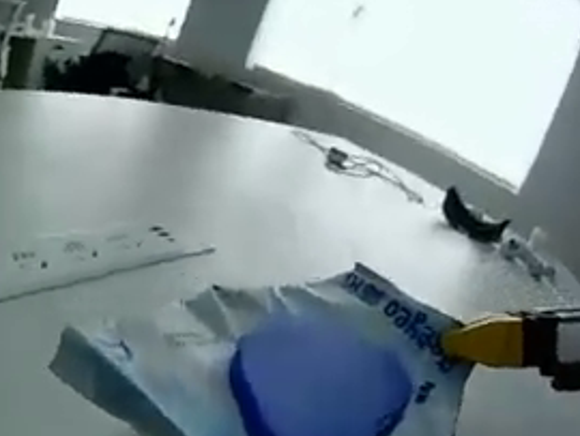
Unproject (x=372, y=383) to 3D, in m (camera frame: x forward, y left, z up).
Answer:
(0.191, -0.038, -0.072)

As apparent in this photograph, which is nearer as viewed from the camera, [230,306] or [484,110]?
[230,306]

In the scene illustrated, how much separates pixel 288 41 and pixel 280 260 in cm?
249.5

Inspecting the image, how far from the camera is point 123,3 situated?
3.22 metres

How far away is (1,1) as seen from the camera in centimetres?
222.3

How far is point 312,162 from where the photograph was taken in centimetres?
100.0

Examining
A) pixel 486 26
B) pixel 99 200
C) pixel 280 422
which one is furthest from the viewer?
pixel 486 26

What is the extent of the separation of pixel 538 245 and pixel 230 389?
171.8cm

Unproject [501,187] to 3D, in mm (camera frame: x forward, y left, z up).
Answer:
(2080, -1045, 179)

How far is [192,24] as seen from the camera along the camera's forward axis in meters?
2.94

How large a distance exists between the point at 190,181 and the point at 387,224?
1.145 feet

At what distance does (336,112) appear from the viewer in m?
2.47

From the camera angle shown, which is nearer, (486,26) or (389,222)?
(389,222)

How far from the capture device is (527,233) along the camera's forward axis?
2.02 metres

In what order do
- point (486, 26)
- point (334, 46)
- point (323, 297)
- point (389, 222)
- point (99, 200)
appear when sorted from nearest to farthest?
1. point (323, 297)
2. point (99, 200)
3. point (389, 222)
4. point (486, 26)
5. point (334, 46)

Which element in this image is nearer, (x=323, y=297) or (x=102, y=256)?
(x=323, y=297)

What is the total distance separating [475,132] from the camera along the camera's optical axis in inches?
85.51

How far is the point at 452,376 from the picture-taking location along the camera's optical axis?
229 millimetres

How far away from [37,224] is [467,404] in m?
0.35

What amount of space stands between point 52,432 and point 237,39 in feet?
9.59

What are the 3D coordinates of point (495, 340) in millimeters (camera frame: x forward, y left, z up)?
(226, -115, -62)

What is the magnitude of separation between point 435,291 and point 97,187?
391 millimetres

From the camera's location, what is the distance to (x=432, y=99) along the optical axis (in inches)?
89.46
